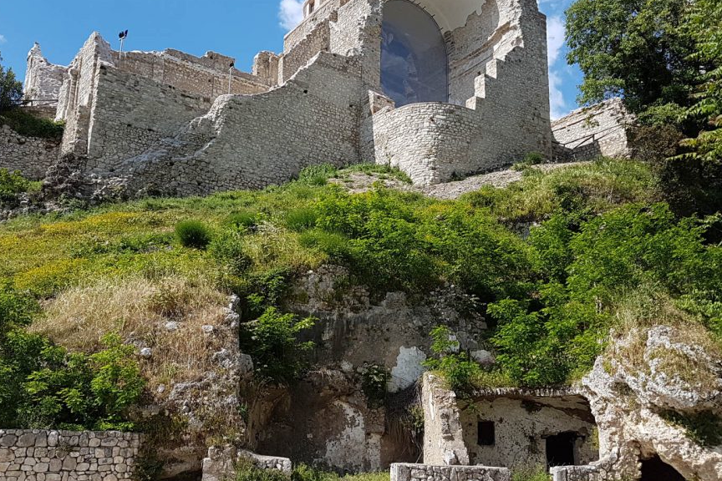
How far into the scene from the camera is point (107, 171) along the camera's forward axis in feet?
71.9

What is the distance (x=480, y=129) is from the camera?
1004 inches

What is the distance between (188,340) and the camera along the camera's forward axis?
1153cm

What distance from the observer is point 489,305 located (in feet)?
47.2

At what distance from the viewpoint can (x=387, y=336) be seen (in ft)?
46.1

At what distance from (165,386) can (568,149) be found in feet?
72.4

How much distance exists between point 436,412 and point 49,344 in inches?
243

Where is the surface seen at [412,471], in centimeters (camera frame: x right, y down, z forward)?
(71, 324, 1048)

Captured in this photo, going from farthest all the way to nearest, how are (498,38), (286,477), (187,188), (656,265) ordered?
(498,38)
(187,188)
(656,265)
(286,477)

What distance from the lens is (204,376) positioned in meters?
11.0

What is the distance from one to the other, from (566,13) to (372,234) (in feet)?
48.5

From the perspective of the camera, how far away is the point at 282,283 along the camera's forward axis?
1386 cm

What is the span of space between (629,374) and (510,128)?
16.9 metres

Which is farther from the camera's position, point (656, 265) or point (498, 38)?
point (498, 38)

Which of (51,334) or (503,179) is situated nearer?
(51,334)

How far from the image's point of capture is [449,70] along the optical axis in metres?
32.1

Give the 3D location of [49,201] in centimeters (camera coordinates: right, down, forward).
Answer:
(-891, -111, 2035)

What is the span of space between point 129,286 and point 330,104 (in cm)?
1532

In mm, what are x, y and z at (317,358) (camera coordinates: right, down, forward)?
(-815, 2168, 13500)

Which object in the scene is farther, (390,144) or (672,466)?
(390,144)

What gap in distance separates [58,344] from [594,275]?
922cm

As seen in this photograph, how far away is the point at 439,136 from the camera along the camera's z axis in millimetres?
24208

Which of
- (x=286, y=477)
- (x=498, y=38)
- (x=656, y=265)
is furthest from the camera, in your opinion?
(x=498, y=38)
